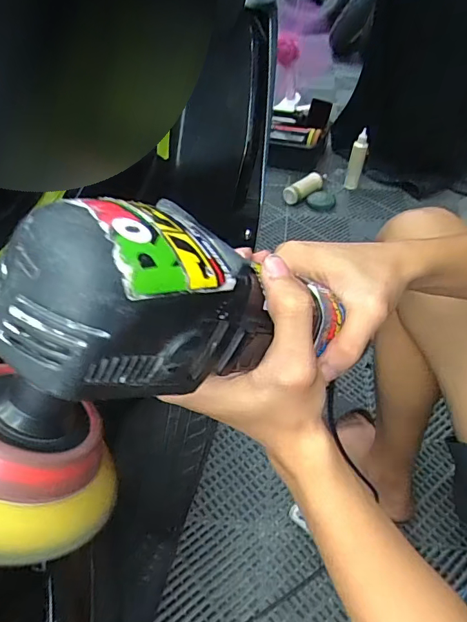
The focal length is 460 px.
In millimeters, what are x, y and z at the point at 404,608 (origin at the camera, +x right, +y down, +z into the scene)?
(103, 179, 274)

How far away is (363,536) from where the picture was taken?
10.72 inches

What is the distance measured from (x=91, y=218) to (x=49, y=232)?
1.5 cm

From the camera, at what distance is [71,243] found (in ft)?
0.489

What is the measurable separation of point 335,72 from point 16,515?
2833 millimetres

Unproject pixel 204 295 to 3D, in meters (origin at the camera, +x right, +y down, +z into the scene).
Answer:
(-0.011, -0.006, 0.171)

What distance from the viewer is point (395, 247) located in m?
0.345

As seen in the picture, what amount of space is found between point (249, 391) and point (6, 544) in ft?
0.404

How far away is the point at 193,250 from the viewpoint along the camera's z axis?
17.5 centimetres

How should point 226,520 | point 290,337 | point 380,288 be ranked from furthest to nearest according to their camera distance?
1. point 226,520
2. point 380,288
3. point 290,337

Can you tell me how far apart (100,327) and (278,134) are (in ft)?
5.460

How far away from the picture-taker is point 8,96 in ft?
2.112

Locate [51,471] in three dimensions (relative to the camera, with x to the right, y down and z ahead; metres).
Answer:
(-0.070, 0.062, 0.177)

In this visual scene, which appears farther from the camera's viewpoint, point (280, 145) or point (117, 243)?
point (280, 145)

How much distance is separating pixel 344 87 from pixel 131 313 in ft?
9.246

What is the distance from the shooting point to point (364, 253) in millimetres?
331

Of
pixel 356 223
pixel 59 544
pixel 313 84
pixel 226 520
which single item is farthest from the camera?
pixel 313 84

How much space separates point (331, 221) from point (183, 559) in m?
1.099

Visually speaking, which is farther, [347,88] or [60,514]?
[347,88]

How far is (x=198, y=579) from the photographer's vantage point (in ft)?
2.416

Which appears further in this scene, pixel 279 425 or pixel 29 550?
pixel 279 425

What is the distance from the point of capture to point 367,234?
147.3 centimetres

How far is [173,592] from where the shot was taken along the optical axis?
720 mm
